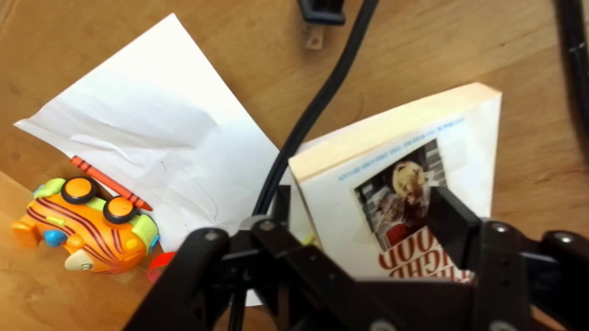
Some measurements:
The scene depth at pixel (11, 197) is 0.38 metres.
The 3D distance between pixel (172, 200) and pixel (115, 147) comes to 0.07 metres.
The range from the camera to pixel (326, 128) is 0.22 metres.
Pixel (193, 139) appears at a camera distance of 0.25 metres.
The camera is separated from pixel (413, 178) by 0.16 metres.
The range from the camera to pixel (126, 150) is 0.28 metres.
Along the camera's viewing axis, pixel (115, 147) is 0.28 metres out.
The straight-line distance between pixel (326, 128) and pixel (126, 150) is 0.17 metres.
